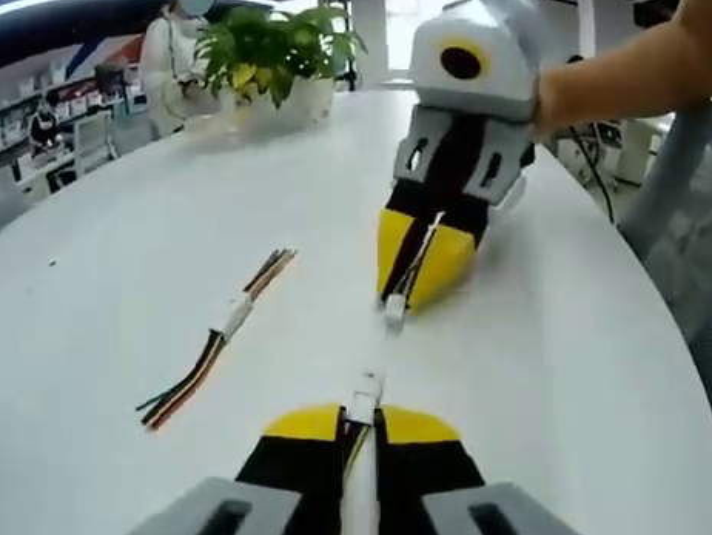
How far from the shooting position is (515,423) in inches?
4.61

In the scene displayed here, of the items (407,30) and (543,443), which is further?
(407,30)

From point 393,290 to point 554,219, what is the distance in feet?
0.64

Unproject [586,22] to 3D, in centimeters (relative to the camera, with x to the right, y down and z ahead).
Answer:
(356.8, -376.8, 296.3)

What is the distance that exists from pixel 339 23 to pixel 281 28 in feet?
0.45

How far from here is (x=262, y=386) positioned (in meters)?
0.15

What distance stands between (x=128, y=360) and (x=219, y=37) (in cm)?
65.8

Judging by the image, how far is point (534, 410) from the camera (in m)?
0.12

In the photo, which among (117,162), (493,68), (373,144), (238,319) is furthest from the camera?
(117,162)

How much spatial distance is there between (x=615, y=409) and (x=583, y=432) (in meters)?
0.03

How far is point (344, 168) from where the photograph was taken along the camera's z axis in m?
0.41

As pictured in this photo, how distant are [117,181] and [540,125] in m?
0.73

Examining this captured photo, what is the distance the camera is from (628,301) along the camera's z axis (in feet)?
0.54

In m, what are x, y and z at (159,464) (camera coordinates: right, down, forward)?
(-0.088, 0.089, 0.106)

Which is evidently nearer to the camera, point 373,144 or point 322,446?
point 322,446

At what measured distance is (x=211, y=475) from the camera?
0.11 metres

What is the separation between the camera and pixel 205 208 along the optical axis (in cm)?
33.4

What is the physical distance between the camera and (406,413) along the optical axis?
102 millimetres

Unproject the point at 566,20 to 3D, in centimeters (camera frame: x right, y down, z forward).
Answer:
(349.6, -407.7, 336.1)

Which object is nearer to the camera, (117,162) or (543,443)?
(543,443)

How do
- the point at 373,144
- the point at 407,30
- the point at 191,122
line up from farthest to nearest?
1. the point at 407,30
2. the point at 191,122
3. the point at 373,144

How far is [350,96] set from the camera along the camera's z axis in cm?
132.7

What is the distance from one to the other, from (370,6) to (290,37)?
17.799 feet
